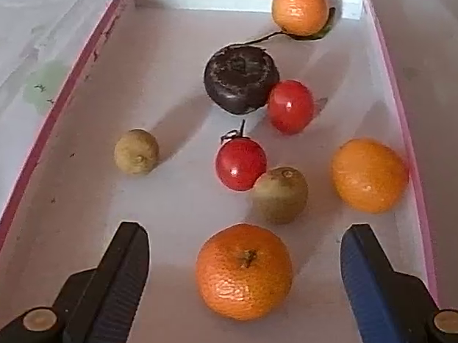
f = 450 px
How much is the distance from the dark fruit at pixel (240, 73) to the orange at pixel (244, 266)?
roughly 12.5 cm

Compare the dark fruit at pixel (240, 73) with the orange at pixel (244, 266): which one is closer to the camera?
The closer one is the orange.

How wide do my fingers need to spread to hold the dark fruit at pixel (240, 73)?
Probably around 4.1 cm.

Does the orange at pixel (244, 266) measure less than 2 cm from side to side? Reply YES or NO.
NO

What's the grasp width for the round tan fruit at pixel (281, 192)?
It's about 2.6 cm across.

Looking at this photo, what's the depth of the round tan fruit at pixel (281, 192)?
20.1 cm from the camera.

